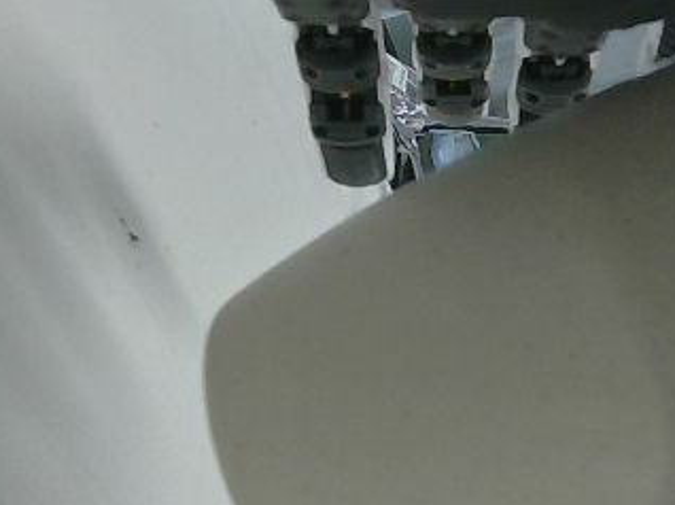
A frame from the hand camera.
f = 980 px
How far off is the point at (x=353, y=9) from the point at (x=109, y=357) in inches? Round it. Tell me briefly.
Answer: Straight line: 6in.
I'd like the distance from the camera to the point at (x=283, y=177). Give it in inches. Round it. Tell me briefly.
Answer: That's 18in.
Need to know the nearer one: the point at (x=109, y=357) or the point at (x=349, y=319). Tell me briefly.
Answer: That's the point at (x=349, y=319).
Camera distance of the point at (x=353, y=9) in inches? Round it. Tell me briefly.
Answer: Somewhere near 6in.
